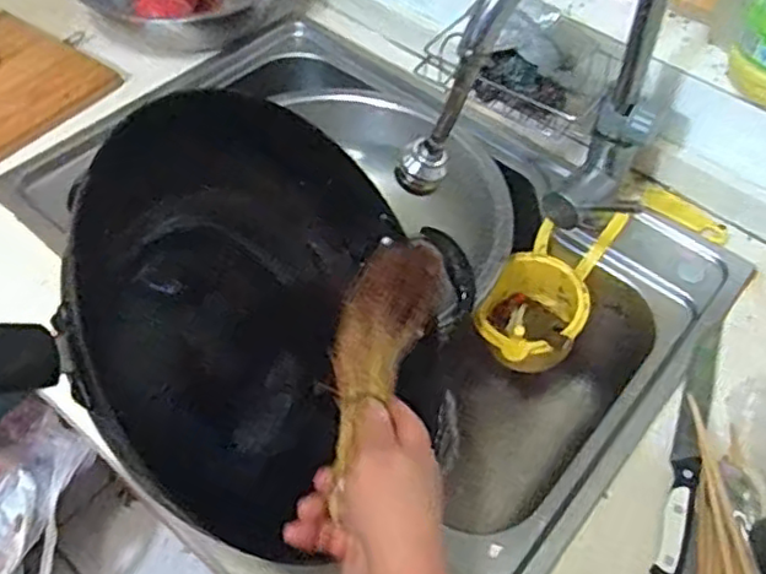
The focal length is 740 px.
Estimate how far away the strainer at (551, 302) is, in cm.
79.2
